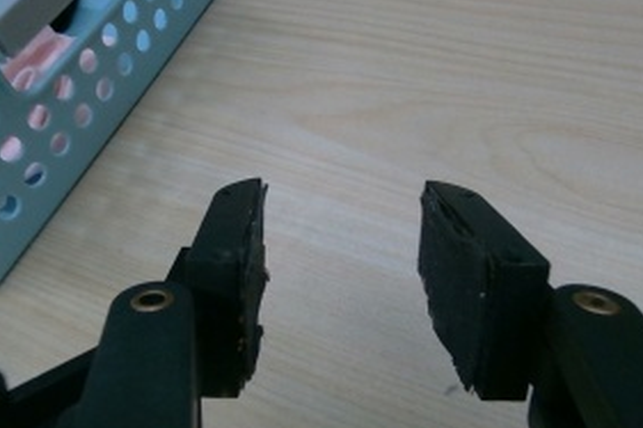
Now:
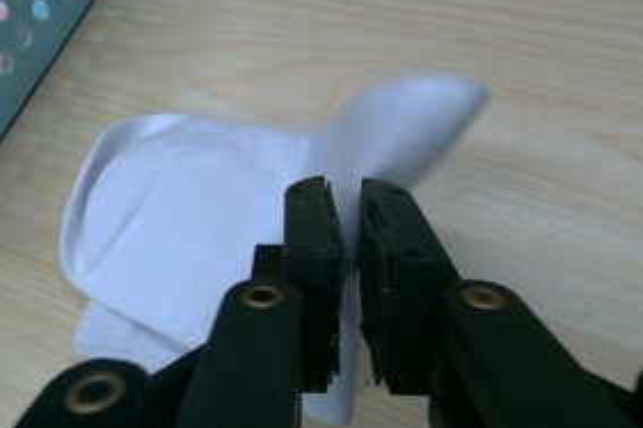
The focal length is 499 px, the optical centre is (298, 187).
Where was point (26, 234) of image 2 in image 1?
[118, 267]
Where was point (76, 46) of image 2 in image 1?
[168, 81]
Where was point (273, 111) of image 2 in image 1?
[386, 150]
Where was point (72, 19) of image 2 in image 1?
[165, 54]
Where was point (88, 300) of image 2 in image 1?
hidden
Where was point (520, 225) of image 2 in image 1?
out of view
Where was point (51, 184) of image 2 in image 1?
[145, 215]
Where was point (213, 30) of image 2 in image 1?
[314, 71]
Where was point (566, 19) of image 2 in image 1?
out of view
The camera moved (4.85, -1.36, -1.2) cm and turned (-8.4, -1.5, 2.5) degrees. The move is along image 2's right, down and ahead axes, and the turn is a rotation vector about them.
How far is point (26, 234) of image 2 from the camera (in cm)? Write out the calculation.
Match in image 1: (118, 267)
Lens distortion: small
With the camera's turn undone = (118, 267) rotated by (8.4, 1.5, -2.5) degrees = (137, 200)
Disparity in x = 137 - 26 = 111 px
Pixels from centre = 137 - 298 = -161 px
Depth = (focal length * move right - pixels from centre * move ahead) / disparity = (499 * 4.85 - (-161) * (-1.2)) / 111 = (2420.15 - 193.2) / 111 = 2226.95 / 111 = 20.1 cm
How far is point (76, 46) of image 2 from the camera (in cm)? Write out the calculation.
Match in image 1: (168, 81)
Lens distortion: small
With the camera's turn undone = (168, 81) rotated by (8.4, 1.5, -2.5) degrees = (170, 8)
Disparity in x = 170 - 76 = 94 px
Pixels from centre = 170 - 298 = -128 px
Depth = (focal length * move right - pixels from centre * move ahead) / disparity = (499 * 4.85 - (-128) * (-1.2)) / 94 = (2420.15 - 153.6) / 94 = 2266.55 / 94 = 24.1 cm
